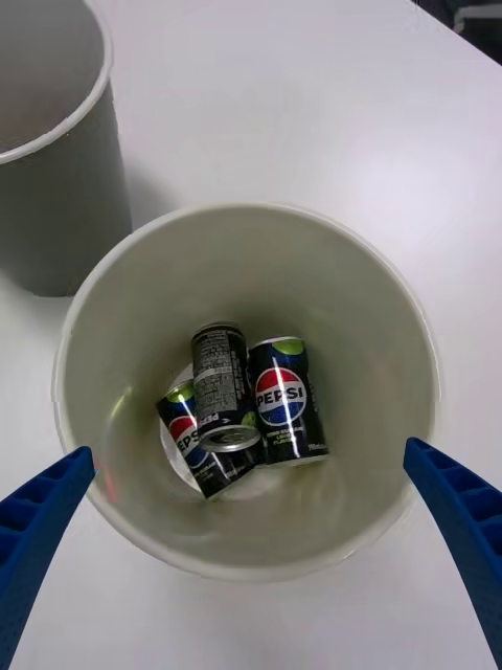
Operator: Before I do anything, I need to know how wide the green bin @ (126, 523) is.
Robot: Somewhere near 20.4 centimetres.
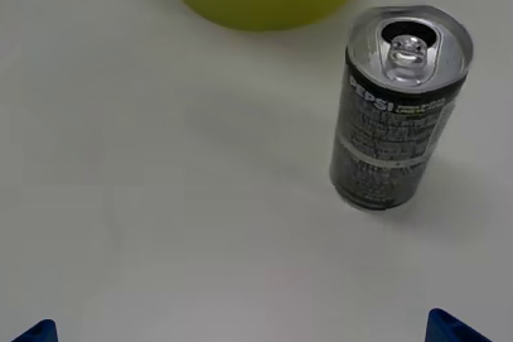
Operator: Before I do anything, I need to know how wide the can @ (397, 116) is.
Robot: Somewhere near 4.9 centimetres.
